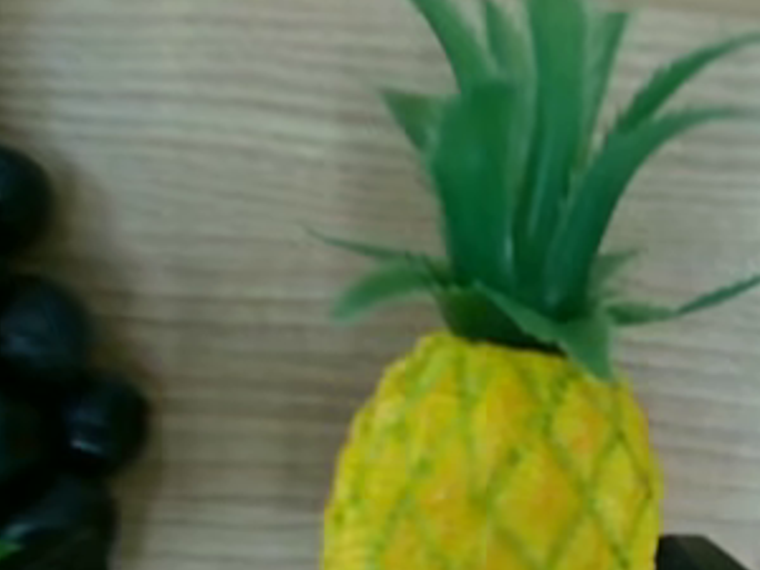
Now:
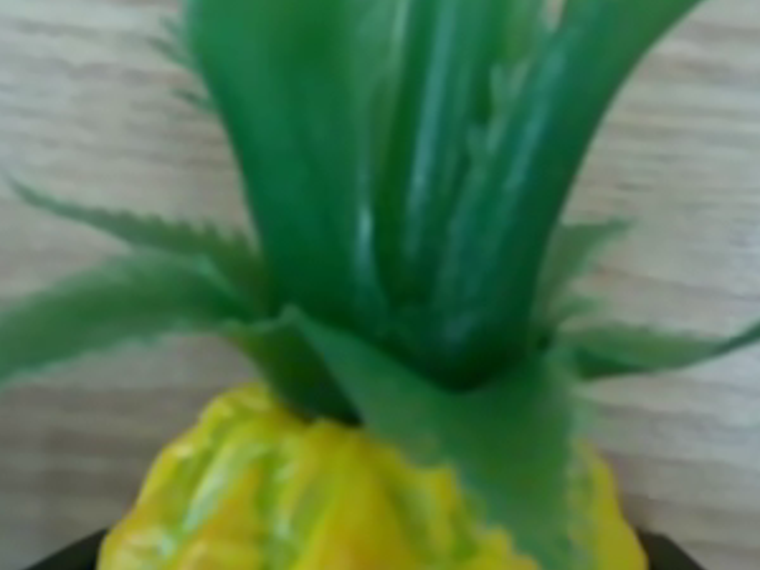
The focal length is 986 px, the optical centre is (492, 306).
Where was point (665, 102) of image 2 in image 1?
[663, 178]
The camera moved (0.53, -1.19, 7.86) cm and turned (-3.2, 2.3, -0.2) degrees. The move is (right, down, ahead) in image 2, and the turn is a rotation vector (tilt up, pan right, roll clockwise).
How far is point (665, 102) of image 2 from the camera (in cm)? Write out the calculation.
In image 1: (663, 178)
Lens distortion: small
Without the rotation = (663, 178) rotated by (3.2, -2.3, 0.2) degrees = (624, 123)
Parallax in x = 624 - 665 = -41 px
Pixels from centre = 624 - 492 = 132 px
Depth = (focal length * move right - pixels from centre * move ahead) / parallax = (986 * 0.53 - 132 * 7.86) / (-41) = (522.58 - 1037.52) / (-41) = -514.94 / (-41) = 12.6 cm
